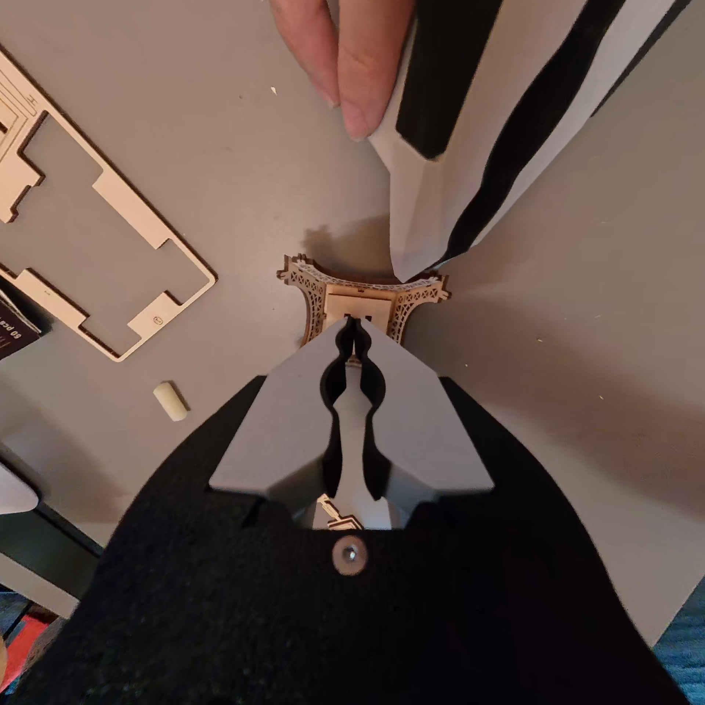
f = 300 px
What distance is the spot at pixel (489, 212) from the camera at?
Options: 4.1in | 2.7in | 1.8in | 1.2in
4.1in
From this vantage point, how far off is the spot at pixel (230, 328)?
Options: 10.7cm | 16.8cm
16.8cm
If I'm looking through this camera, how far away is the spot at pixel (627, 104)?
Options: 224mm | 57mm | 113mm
113mm
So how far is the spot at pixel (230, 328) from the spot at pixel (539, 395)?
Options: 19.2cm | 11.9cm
19.2cm
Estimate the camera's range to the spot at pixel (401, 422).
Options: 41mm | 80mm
80mm
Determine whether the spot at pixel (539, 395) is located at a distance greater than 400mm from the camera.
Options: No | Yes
No
